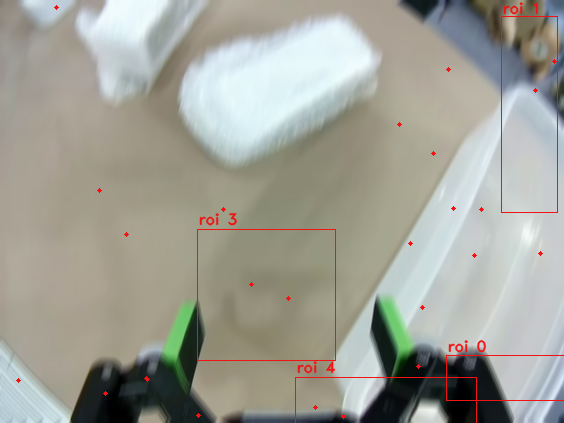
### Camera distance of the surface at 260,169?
27.2 cm

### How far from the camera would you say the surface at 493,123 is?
21.4 cm

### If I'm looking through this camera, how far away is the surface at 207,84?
19.0 cm

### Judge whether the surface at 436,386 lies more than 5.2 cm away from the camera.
yes

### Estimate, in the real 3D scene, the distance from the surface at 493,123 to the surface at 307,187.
16.9 cm

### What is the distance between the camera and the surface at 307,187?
27.7 cm

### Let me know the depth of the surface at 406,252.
26.1 cm

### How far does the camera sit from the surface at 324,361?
25.7 cm

